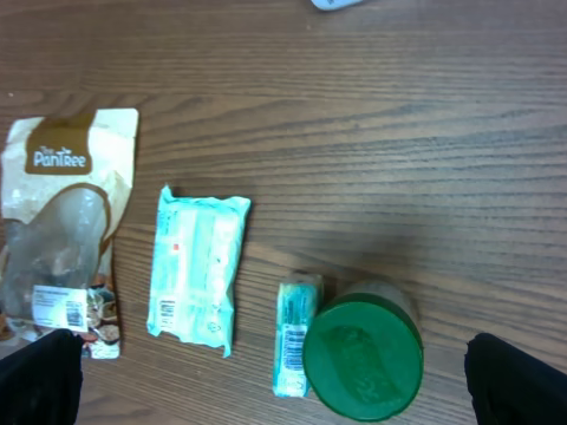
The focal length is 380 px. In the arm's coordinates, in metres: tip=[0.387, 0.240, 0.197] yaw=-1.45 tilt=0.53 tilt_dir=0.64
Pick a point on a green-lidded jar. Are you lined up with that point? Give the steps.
Green-lidded jar: pixel (364, 347)
Spot straight below the gripper: (359, 263)
Gap right in the image ≈ 0.010 m
Gap up in the image ≈ -0.036 m
Image right, in the arm's axes = (cos(yaw), sin(yaw)) = (cos(-1.45), sin(-1.45)) = (0.121, -0.993)
Image up, in the arm's axes = (-sin(yaw), cos(yaw)) = (0.993, 0.121)
Move = gap right × image right + gap up × image up = 0.010 × (0.121, -0.993) + (-0.036) × (0.993, 0.121) = (-0.035, -0.014) m
Goal = tip + move = (0.387, 0.240) + (-0.035, -0.014) = (0.352, 0.226) m
Distance to move = √((-0.035)² + (-0.014)²) = 0.038 m
Lined up (within 0.02 m)? 0.038 ≥ 0.02, so no
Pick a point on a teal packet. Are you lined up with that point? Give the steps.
Teal packet: pixel (201, 222)
Spot straight below the gripper: (359, 263)
Gap right in the image ≈ -0.121 m
Gap up in the image ≈ 0.030 m
Image right, in the arm's axes = (cos(yaw), sin(yaw)) = (cos(-1.45), sin(-1.45)) = (0.121, -0.993)
Image up, in the arm's axes = (-sin(yaw), cos(yaw)) = (0.993, 0.121)
Move = gap right × image right + gap up × image up = -0.121 × (0.121, -0.993) + 0.030 × (0.993, 0.121) = (0.015, 0.124) m
Goal = tip + move = (0.387, 0.240) + (0.015, 0.124) = (0.402, 0.364) m
Distance to move = √(0.015² + 0.124²) = 0.125 m
Lined up (within 0.02 m)? 0.125 ≥ 0.02, so no
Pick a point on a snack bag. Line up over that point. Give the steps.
Snack bag: pixel (67, 157)
Spot straight below the gripper: (359, 263)
Gap right in the image ≈ -0.266 m
Gap up in the image ≈ 0.088 m
Image right, in the arm's axes = (cos(yaw), sin(yaw)) = (cos(-1.45), sin(-1.45)) = (0.121, -0.993)
Image up, in the arm's axes = (-sin(yaw), cos(yaw)) = (0.993, 0.121)
Move = gap right × image right + gap up × image up = -0.266 × (0.121, -0.993) + 0.088 × (0.993, 0.121) = (0.055, 0.275) m
Goal = tip + move = (0.387, 0.240) + (0.055, 0.275) = (0.442, 0.515) m
Distance to move = √(0.055² + 0.275²) = 0.280 m
Already lined up (within 0.02 m)? 0.280 ≥ 0.02, so no
